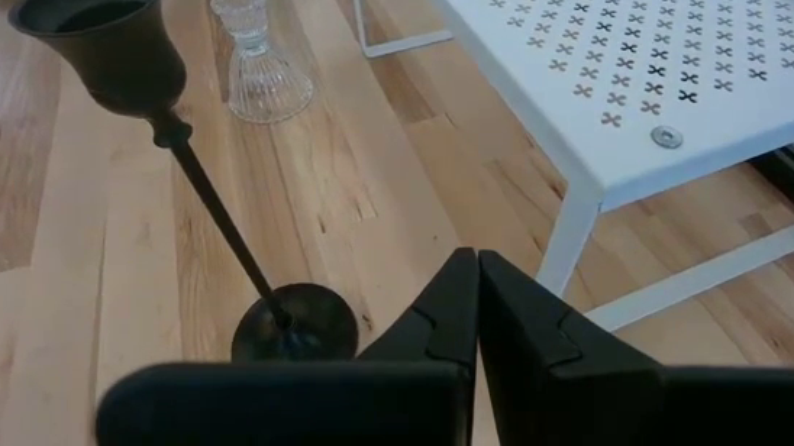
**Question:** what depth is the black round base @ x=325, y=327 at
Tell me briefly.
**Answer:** About 25.3 cm from the camera.

